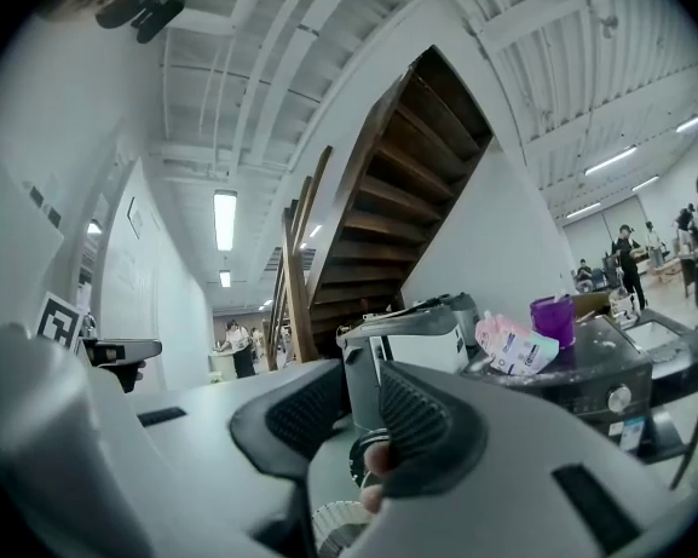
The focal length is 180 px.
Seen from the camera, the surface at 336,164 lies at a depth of 1.34 m.
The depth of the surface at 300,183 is 1.53 m.
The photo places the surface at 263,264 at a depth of 3.58 m.
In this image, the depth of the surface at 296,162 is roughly 1.28 m.
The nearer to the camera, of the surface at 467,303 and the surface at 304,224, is the surface at 467,303.
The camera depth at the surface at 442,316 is 0.85 m.
